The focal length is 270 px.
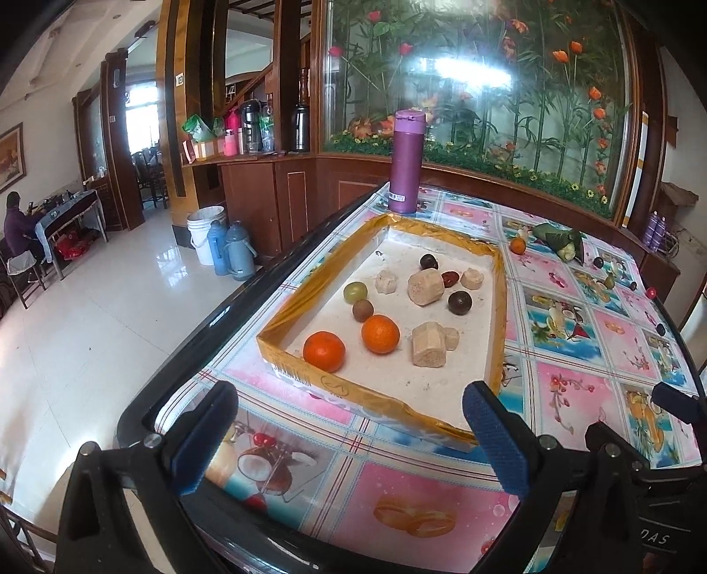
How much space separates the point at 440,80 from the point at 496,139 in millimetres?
412

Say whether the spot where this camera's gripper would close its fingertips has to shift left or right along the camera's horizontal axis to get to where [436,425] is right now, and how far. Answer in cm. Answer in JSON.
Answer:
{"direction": "right", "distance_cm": 5.5}

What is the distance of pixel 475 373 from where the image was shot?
8.80 inches

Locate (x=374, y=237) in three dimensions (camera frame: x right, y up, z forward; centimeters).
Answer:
(3.6, 9.4, 37.4)

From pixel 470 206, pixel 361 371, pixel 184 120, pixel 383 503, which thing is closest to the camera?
pixel 383 503

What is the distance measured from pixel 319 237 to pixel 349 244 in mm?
112

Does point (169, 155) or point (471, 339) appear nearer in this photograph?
point (471, 339)

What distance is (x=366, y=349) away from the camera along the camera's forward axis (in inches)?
9.70

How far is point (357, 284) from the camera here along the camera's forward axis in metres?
0.290

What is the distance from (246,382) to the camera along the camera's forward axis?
212mm

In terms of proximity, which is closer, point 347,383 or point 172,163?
point 347,383

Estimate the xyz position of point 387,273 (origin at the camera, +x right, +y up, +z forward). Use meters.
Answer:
(0.045, 0.036, 0.316)

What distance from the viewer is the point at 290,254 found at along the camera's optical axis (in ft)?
1.236

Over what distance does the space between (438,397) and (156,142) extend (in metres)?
4.723

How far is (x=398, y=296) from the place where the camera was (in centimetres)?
31.0

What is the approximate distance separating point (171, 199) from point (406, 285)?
7.569 ft

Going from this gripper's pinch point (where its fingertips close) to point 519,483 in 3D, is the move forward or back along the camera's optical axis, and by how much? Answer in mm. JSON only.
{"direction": "back", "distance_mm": 78}

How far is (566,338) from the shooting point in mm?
258

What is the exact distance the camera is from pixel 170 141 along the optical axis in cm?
145.6

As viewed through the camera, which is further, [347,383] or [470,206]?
[470,206]

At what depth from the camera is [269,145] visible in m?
1.398

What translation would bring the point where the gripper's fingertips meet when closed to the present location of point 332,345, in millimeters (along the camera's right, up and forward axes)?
(-13, 2, 84)

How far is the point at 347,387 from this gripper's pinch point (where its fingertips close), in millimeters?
44

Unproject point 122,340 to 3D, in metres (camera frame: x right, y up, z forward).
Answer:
(-1.341, -0.213, 1.183)

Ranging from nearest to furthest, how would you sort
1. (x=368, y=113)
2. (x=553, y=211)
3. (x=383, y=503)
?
(x=383, y=503) < (x=553, y=211) < (x=368, y=113)

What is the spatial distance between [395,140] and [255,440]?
20.90 inches

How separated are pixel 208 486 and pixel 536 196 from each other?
1.512 meters
